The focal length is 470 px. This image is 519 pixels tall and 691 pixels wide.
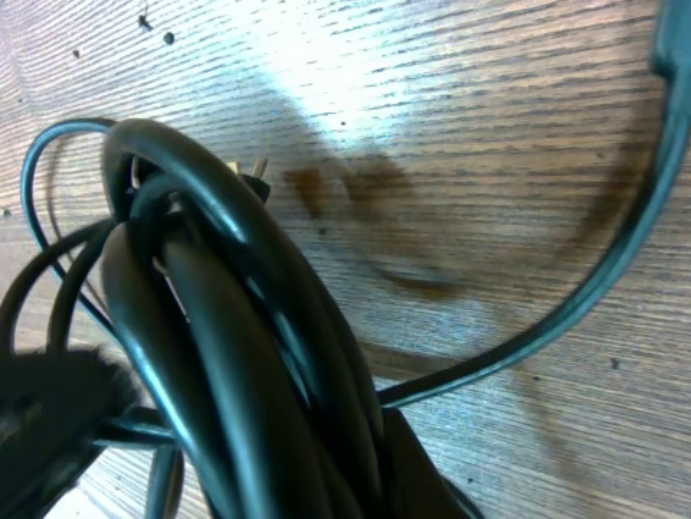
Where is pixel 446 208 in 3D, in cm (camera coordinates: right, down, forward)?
(2.8, -1.4, 12.6)

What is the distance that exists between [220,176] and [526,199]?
0.073 metres

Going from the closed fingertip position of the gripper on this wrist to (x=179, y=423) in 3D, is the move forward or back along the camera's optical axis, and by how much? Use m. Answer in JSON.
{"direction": "back", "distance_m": 0.029}

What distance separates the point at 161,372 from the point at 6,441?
0.062 meters

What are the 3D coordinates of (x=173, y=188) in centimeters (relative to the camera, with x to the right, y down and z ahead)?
(-3.1, -1.3, 8.4)

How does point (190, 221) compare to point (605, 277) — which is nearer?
point (190, 221)

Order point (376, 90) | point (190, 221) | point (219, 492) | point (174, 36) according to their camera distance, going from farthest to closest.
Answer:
point (174, 36), point (376, 90), point (190, 221), point (219, 492)

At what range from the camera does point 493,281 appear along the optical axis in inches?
4.92

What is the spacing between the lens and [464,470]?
0.499ft

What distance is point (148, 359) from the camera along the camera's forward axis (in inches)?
2.74

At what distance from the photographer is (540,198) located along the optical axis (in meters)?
0.111

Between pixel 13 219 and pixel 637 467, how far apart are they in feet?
1.132

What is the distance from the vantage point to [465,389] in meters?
0.141

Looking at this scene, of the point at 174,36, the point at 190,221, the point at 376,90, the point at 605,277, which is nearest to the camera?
the point at 190,221

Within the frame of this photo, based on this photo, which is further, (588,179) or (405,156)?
(405,156)

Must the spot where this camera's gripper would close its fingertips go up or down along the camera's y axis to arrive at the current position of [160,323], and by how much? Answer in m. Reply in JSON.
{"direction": "up", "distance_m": 0.025}

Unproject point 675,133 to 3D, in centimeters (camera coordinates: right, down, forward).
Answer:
(6.6, -2.5, 9.0)

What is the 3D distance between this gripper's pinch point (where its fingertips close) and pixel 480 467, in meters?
0.074

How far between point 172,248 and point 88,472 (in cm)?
38.8

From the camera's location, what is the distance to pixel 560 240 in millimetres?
111

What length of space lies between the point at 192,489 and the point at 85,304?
0.398 feet

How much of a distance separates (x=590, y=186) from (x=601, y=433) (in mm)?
66

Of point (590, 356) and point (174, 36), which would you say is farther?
point (174, 36)

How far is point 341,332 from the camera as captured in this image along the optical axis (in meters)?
0.078

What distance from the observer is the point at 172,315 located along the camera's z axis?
74 millimetres

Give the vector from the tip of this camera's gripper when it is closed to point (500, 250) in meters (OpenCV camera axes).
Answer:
(0.038, -0.037, 0.026)

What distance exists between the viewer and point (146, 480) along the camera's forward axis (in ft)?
1.028
